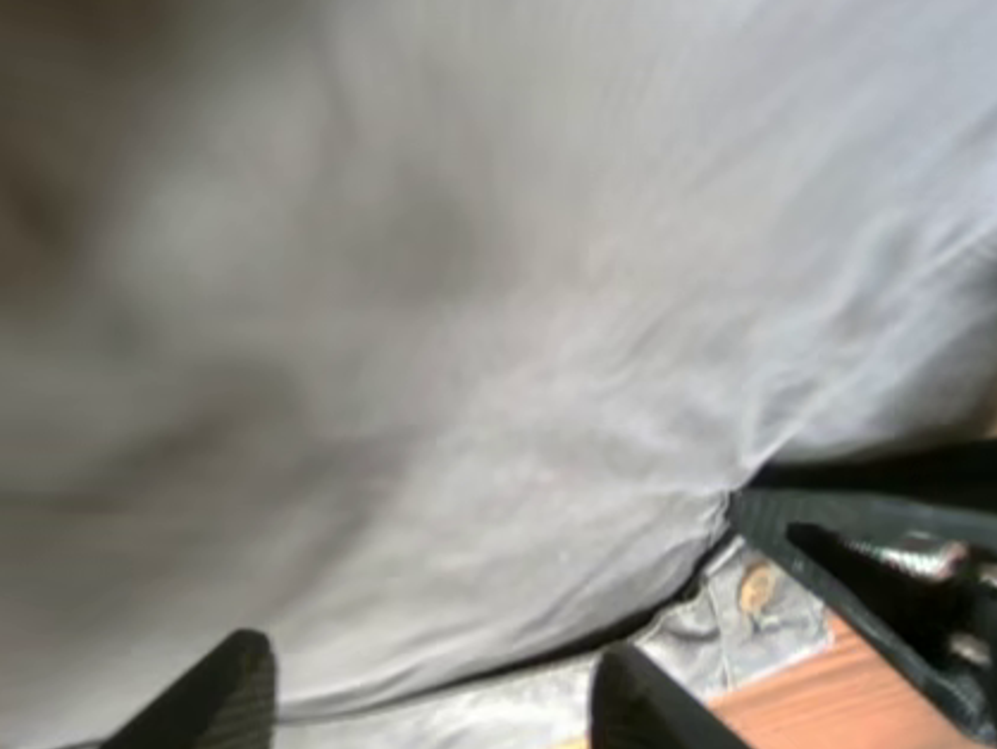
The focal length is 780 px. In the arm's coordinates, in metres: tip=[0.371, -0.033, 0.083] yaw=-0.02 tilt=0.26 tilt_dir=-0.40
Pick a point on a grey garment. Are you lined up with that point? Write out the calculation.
Grey garment: pixel (358, 273)
Going straight down, the gripper lands at: (334, 335)
Gap right in the image ≈ 0.006 m
Gap up in the image ≈ 0.015 m
Image right, in the arm's axes = (cos(yaw), sin(yaw)) = (cos(-0.02), sin(-0.02)) = (1.000, -0.020)
Image up, in the arm's axes = (-sin(yaw), cos(yaw)) = (0.020, 1.000)
Move = gap right * image right + gap up * image up = 0.006 * (1.000, -0.020) + 0.015 * (0.020, 1.000) = (0.006, 0.015) m
New position = tip + move = (0.371, -0.033) + (0.006, 0.015) = (0.377, -0.018) m
Distance to move = sqrt(0.006^2 + 0.015^2) = 0.016 m
Lined up (within 0.02 m)? 0.016 < 0.02, so yes
